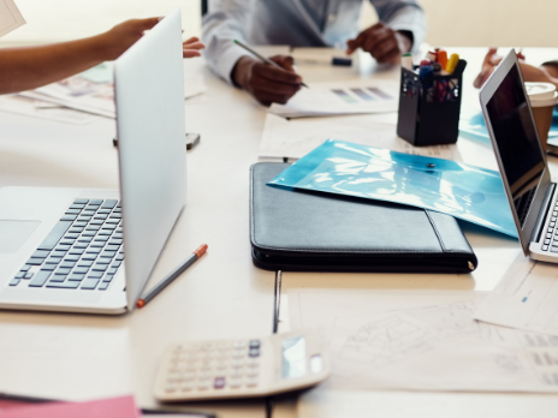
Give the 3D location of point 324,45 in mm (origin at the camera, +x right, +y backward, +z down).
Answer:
(130, -2345, -486)

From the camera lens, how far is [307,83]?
5.86ft

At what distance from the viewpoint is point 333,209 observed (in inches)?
41.5

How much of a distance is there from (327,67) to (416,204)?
3.01 ft

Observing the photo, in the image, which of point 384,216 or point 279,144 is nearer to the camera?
point 384,216

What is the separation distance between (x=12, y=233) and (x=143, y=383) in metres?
0.38

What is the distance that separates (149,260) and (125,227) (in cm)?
14

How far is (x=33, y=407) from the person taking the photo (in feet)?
1.93

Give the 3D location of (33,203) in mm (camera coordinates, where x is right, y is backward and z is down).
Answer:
(-352, -1085, -8)

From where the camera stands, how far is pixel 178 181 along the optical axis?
1072mm

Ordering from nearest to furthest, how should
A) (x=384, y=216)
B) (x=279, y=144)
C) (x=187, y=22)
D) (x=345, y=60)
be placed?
(x=384, y=216)
(x=279, y=144)
(x=345, y=60)
(x=187, y=22)

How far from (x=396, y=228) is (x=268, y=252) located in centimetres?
18

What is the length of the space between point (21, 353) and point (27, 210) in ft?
1.16

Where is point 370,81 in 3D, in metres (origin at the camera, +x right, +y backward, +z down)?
(0.21, -1.81, -0.29)

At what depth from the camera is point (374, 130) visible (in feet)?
4.82

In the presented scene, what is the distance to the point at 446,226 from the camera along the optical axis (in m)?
1.02

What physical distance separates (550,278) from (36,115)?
1033 millimetres

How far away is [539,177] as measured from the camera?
3.82 feet

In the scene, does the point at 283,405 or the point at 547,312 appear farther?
the point at 547,312

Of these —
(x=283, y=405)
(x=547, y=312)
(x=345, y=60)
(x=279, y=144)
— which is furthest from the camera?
(x=345, y=60)

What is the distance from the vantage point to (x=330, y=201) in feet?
3.55

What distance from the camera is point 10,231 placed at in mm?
1001

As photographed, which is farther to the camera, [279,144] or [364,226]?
[279,144]
